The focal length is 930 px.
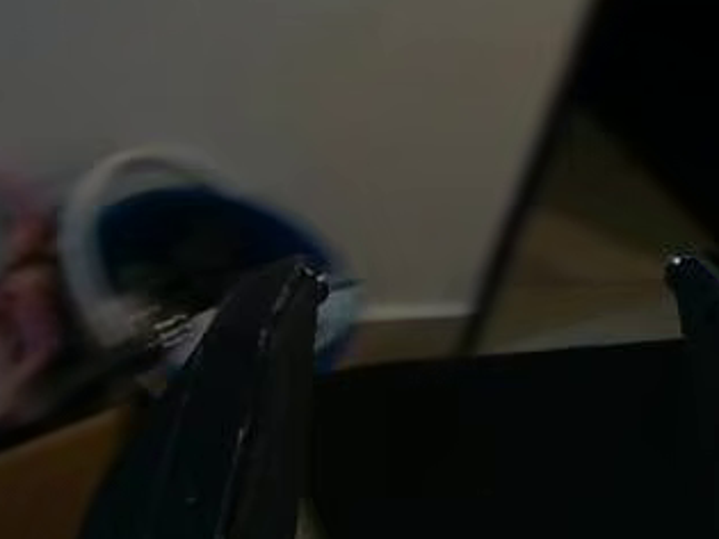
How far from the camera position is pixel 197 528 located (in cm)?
7.2

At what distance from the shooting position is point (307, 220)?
102.4cm

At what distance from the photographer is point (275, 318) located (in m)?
0.093

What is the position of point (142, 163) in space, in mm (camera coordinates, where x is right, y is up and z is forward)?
(-214, 107, 928)

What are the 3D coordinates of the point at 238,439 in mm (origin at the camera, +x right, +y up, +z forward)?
(-10, -14, 78)

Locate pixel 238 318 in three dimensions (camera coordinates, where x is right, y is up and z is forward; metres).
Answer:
(-0.012, -0.005, 0.093)

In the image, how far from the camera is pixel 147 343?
811 millimetres

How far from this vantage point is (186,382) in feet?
0.282

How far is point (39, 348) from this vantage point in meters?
0.735

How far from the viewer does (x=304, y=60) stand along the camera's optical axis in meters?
0.903

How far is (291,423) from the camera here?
8.9 centimetres

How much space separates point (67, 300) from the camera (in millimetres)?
785
